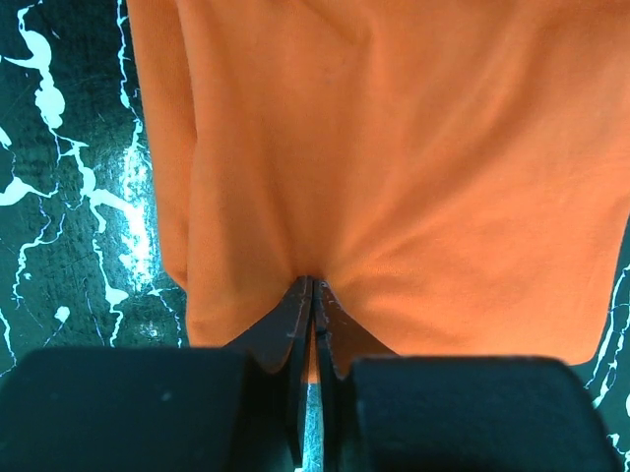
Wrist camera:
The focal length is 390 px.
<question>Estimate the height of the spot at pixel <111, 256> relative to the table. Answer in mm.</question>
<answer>Its height is 0 millimetres.</answer>
